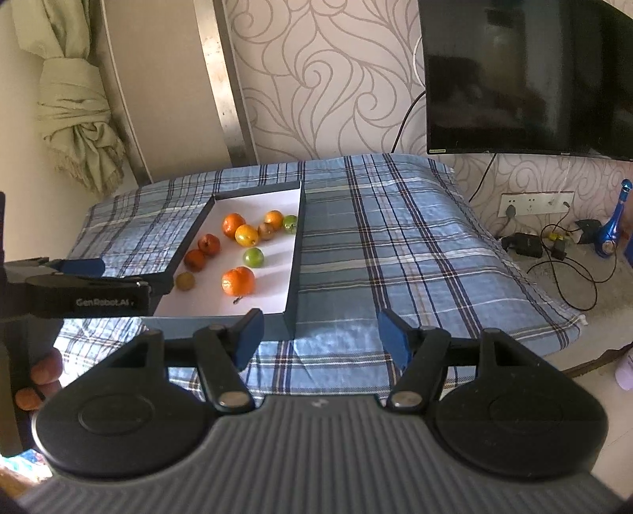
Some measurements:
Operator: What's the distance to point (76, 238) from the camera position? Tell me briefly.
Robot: Approximately 646 mm.
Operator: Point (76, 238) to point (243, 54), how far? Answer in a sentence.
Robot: They're about 699 mm apart.
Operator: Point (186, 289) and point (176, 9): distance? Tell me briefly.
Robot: Around 672 mm, point to point.
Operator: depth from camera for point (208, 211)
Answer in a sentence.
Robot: That's 494 mm.
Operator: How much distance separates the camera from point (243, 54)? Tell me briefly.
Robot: Estimated at 609 mm.
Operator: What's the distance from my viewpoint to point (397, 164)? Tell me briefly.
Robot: Estimated at 581 mm.
